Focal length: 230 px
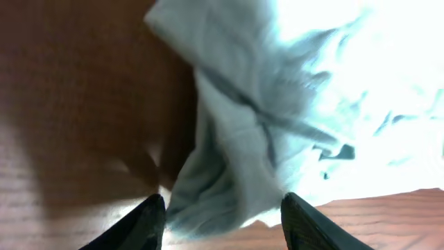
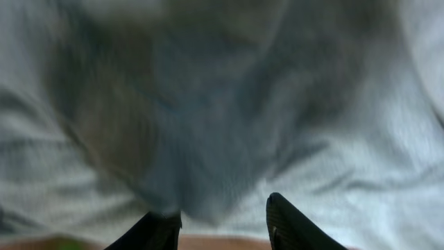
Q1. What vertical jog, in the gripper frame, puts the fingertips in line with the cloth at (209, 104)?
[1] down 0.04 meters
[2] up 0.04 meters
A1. 2

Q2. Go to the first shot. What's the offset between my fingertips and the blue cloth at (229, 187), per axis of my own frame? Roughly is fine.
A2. Right 0.00 meters, up 0.00 meters, forward 0.01 meters

